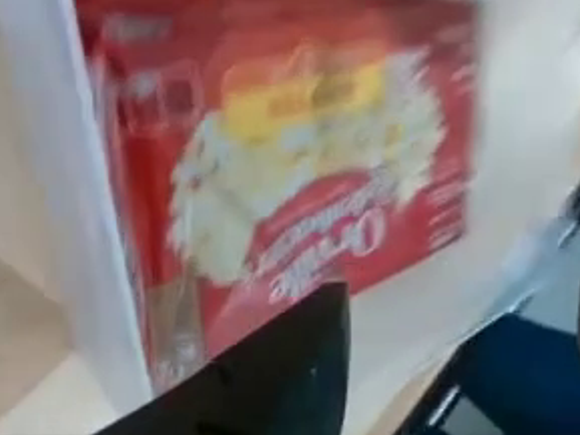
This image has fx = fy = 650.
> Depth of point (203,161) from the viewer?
193 mm
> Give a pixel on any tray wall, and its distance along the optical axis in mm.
(57,175), 193 mm
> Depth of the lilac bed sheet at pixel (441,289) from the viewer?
I can't answer that: there isn't a lilac bed sheet in the photo.
